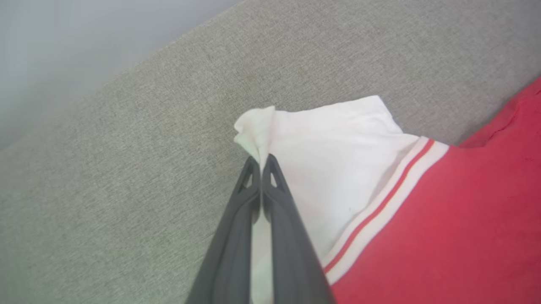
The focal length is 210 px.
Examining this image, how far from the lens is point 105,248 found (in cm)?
14.1

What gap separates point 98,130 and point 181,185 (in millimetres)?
87

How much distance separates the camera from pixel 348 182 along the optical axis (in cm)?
14.5

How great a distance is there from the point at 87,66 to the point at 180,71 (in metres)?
0.203

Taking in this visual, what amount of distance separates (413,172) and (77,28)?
36.8cm

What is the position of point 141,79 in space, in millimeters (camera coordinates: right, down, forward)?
(-112, -56, 174)

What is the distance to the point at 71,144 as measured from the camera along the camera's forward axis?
0.162 meters

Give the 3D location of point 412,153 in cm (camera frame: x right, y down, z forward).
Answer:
(10.3, 0.7, 14.8)

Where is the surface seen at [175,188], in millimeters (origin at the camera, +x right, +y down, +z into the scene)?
(-70, 32, 149)

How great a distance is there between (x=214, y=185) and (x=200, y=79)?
88 mm

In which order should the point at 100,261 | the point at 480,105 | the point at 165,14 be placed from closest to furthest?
the point at 100,261 → the point at 480,105 → the point at 165,14

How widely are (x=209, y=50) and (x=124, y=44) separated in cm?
18.0

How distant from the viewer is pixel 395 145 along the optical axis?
0.493ft

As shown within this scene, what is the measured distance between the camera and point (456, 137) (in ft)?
0.506

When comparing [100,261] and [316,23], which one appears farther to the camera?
[316,23]

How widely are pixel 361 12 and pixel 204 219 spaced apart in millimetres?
217

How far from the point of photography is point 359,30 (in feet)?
0.578

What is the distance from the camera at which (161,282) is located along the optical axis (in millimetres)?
136

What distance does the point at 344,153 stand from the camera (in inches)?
5.94

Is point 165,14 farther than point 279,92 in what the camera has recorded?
Yes

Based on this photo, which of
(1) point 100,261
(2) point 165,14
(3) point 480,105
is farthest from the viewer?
(2) point 165,14

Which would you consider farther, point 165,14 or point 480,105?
point 165,14

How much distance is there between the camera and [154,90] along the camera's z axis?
0.559ft
